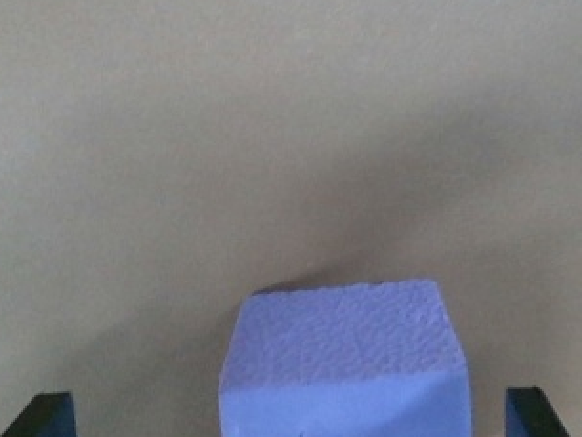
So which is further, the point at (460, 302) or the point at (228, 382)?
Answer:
The point at (460, 302).
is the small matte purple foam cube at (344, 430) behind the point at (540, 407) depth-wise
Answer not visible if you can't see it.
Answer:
Yes.
